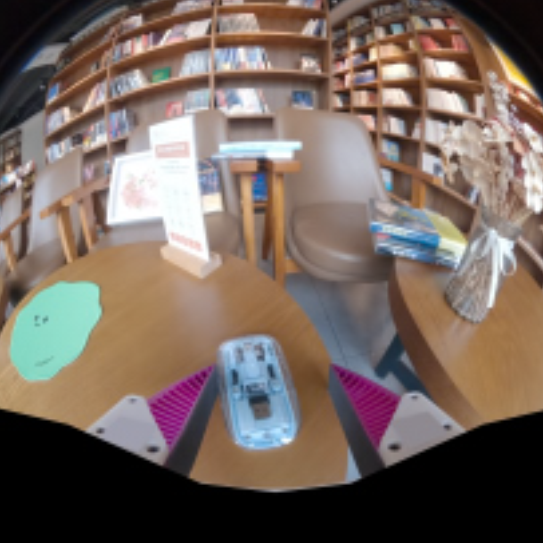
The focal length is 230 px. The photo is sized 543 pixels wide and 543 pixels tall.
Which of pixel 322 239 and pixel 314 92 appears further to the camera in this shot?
pixel 314 92

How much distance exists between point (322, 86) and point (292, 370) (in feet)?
6.780

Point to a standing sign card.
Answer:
[183,204]

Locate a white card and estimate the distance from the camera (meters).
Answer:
(137, 188), 0.751 meters

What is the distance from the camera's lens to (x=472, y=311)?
9.11 inches

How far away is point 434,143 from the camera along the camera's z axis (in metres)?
1.449

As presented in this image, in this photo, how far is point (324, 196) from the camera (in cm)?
88.6

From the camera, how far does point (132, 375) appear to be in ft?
0.615

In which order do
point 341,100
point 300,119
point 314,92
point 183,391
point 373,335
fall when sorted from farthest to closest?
point 341,100 > point 314,92 > point 373,335 > point 300,119 > point 183,391

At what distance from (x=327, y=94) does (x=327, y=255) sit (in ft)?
5.207

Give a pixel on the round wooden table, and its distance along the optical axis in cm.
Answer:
(137, 343), 22.1 cm

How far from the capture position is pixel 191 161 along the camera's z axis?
24.3cm

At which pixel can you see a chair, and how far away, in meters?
(330,236), 0.638 meters

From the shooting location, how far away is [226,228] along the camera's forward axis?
682mm

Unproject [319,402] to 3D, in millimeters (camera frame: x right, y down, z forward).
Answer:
(41, 113, 177)

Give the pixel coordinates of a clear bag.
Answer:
(260,407)

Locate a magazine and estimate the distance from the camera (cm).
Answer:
(421, 239), 36.0 cm

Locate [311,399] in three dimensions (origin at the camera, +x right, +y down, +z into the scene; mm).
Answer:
(35, 111, 179)

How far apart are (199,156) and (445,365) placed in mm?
949

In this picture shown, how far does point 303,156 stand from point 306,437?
89.9 cm

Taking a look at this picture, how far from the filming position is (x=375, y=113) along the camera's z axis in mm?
2379

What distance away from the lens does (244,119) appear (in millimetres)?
1646

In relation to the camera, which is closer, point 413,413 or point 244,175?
point 413,413
